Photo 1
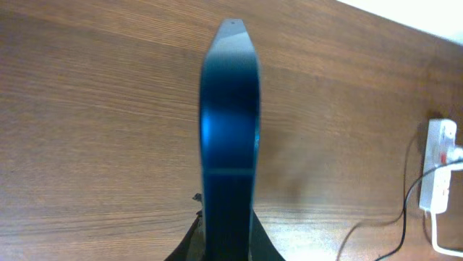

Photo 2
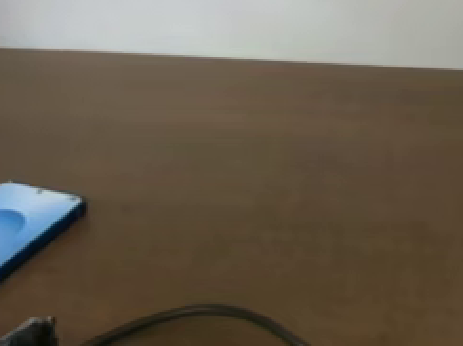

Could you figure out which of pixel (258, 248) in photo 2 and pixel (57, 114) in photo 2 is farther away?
pixel (57, 114) in photo 2
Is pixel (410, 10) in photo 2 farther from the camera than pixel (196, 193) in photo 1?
yes
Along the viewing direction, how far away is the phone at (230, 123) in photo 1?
0.049 meters
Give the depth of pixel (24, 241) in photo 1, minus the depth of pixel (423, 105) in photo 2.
-0.239 meters
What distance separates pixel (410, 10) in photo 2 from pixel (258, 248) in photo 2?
0.315 meters
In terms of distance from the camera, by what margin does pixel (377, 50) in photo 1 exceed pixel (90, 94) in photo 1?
0.172 meters
